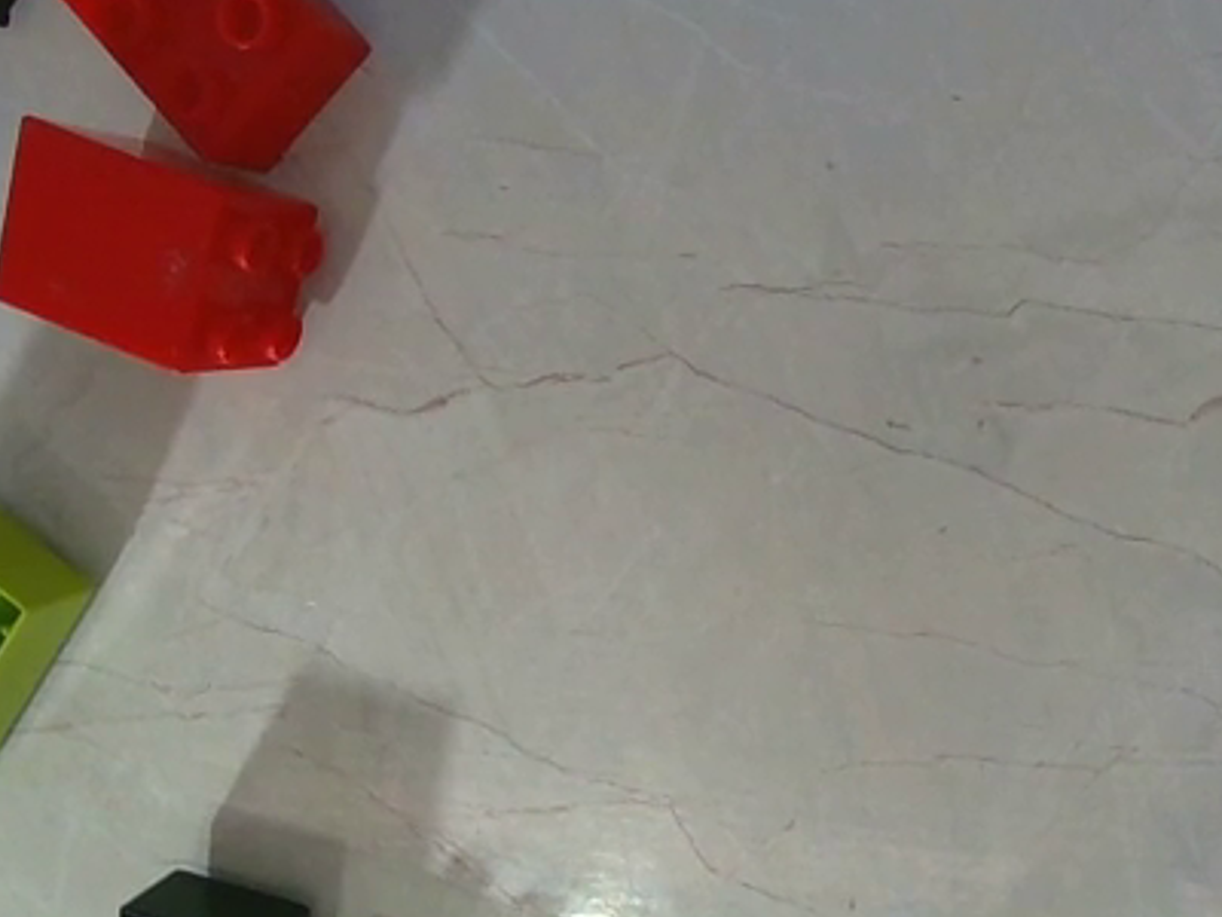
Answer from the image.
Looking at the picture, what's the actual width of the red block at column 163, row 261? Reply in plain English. Edge to edge, the red block at column 163, row 261 spans 3 centimeters.
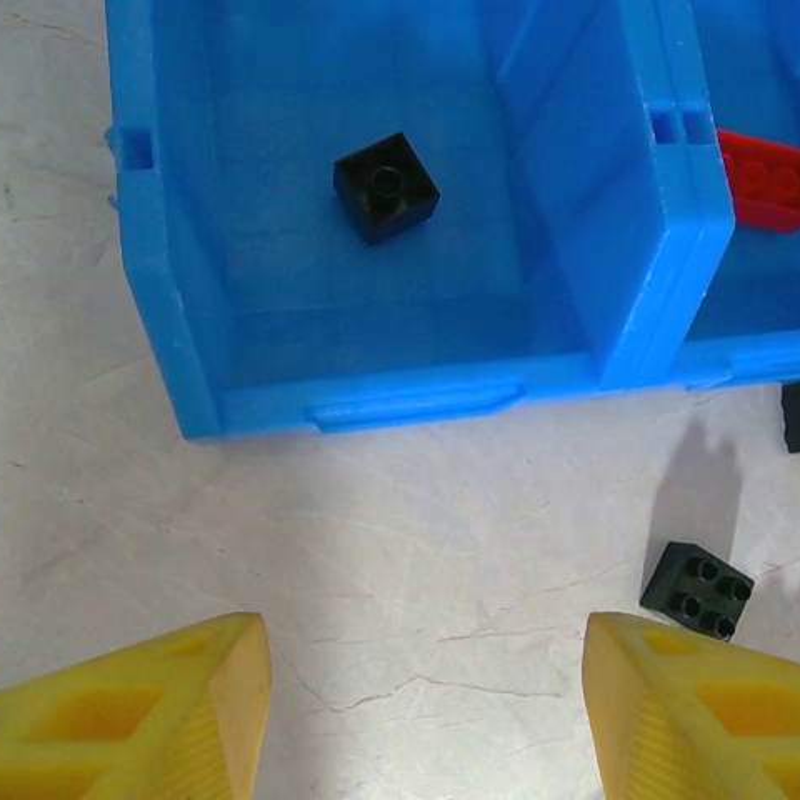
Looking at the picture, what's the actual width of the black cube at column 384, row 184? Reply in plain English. Edge to edge, the black cube at column 384, row 184 spans 4 centimeters.
